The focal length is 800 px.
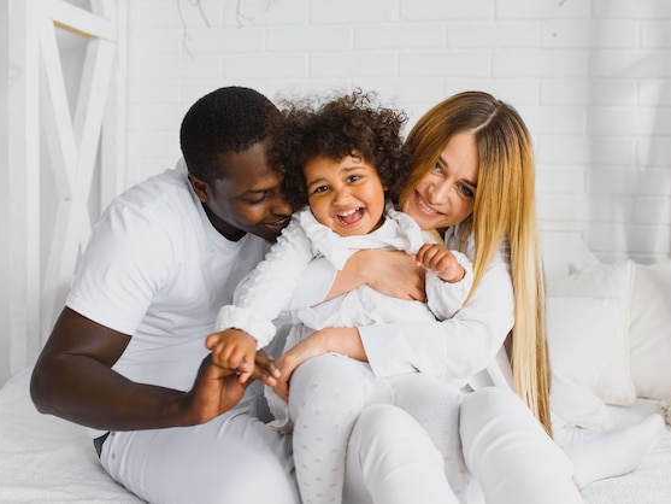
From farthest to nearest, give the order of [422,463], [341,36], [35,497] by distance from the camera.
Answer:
[341,36], [35,497], [422,463]

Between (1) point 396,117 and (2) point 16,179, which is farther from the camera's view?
(2) point 16,179

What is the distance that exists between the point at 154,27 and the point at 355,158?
1.65 m

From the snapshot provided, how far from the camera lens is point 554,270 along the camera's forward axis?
2.53 m

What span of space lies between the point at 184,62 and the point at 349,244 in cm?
154

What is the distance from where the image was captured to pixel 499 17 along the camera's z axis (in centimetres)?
259

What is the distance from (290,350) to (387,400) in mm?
196

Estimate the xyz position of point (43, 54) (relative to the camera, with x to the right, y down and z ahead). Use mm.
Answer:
(-839, -567, 2291)

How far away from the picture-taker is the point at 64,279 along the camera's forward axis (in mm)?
2441

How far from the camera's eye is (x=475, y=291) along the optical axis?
1528mm

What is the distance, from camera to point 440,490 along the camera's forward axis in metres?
1.11

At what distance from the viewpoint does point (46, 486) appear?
4.86 ft

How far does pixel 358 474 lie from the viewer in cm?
127

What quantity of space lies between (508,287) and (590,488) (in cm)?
44

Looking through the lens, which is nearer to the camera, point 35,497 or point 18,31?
point 35,497

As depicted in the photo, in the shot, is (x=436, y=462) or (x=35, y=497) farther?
(x=35, y=497)

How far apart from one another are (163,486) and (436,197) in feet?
2.42

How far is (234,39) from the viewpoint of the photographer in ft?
9.12

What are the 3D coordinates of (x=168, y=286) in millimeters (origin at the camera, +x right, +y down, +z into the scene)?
(-317, 65, 1510)

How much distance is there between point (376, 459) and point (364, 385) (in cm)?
23

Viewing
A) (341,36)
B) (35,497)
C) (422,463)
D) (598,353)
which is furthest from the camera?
(341,36)

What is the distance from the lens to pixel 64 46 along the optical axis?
275cm

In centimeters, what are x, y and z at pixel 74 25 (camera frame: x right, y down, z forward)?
(-81, -70, 248)
